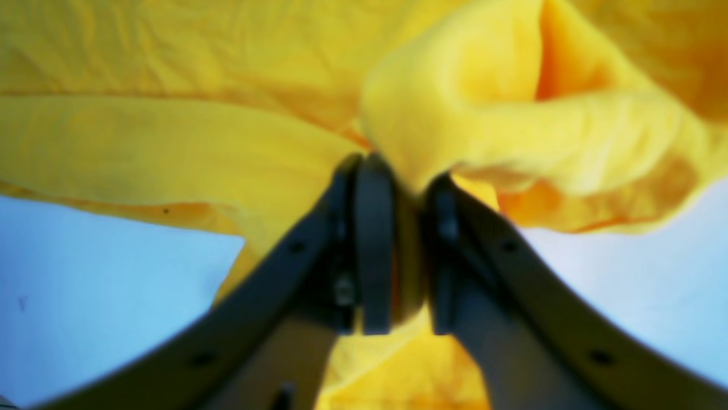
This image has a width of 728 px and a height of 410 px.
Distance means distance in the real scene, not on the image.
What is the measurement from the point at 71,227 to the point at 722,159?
0.423m

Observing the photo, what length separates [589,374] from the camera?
5.2 cm

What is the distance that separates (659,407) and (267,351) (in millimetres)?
51

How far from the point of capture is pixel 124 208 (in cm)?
31.6

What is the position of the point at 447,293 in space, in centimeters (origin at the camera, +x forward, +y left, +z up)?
(9.2, -1.8, -1.9)

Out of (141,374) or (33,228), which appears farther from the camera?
(33,228)

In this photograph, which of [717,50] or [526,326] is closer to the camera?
[526,326]

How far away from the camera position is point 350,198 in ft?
0.317

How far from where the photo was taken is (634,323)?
0.464 feet

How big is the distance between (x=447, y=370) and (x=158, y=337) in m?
0.208

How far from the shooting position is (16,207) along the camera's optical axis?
0.425 m

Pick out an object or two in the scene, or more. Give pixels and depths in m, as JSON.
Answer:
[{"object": "t-shirt", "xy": [177, 42], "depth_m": 0.269}]

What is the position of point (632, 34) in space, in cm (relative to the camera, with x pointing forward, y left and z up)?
(14.5, -9.7, 6.2)

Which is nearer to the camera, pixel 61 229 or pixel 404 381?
pixel 404 381

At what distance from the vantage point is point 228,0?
249 millimetres

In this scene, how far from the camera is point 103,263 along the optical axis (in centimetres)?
33.6

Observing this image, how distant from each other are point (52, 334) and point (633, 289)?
0.436 m

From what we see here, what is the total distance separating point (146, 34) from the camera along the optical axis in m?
0.283
